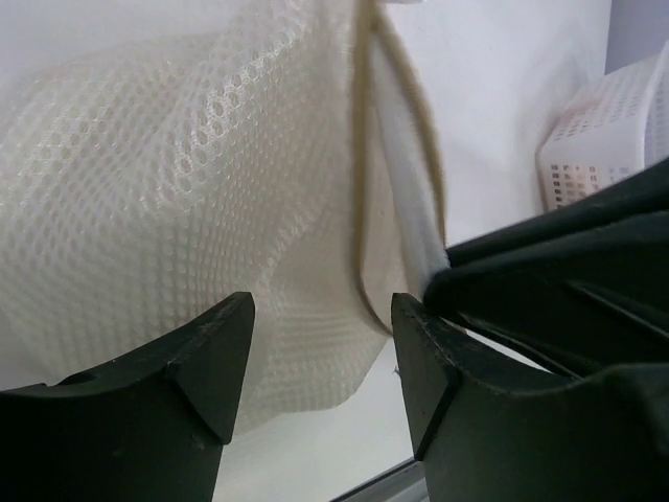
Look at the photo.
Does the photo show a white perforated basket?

yes

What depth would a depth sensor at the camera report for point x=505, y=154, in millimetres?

398 mm

